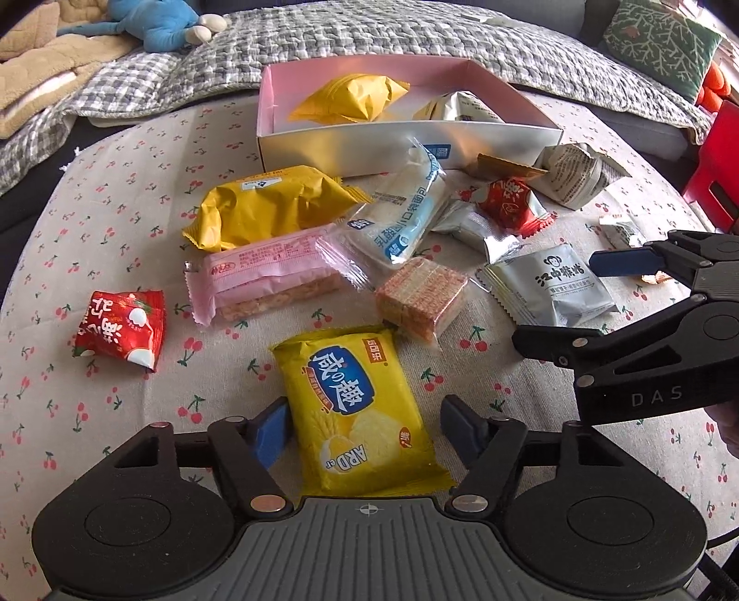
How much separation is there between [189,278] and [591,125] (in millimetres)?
528

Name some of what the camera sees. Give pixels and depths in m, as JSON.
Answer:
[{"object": "yellow cracker packet", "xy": [360, 411], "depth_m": 0.138}, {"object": "yellow pouch", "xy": [350, 99], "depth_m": 0.243}, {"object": "yellow bag", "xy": [268, 208], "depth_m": 0.185}, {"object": "pale packet", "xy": [457, 108], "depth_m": 0.241}, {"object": "pink bar", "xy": [263, 277], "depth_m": 0.169}, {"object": "blue-white bread pack", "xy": [407, 213], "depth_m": 0.198}]

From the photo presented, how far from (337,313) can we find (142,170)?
0.263 meters

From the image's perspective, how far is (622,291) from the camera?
0.659 ft

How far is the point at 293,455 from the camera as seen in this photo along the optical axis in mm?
147

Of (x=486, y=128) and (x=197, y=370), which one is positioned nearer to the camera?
(x=197, y=370)

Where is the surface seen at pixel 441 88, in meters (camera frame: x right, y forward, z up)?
(0.090, 0.355, 0.288)

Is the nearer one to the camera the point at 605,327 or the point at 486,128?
the point at 605,327

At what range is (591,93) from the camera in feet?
1.300

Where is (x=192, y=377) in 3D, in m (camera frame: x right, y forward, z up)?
(-0.095, 0.166, -0.031)

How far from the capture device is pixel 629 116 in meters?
0.435

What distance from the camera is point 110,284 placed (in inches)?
7.69

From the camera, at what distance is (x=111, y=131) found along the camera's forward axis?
315mm

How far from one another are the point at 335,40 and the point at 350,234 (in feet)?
1.173

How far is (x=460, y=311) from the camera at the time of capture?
185 millimetres

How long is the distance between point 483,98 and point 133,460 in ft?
1.452

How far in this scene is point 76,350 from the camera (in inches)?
5.84

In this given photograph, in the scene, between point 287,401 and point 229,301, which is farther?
point 229,301
